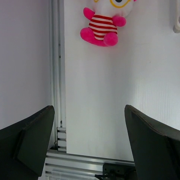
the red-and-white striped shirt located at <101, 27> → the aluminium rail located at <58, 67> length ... 212 mm.
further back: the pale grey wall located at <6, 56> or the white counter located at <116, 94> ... The white counter.
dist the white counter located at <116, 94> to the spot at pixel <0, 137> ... 404 mm.
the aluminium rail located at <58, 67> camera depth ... 521 mm.
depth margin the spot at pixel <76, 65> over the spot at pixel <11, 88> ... 113 mm.
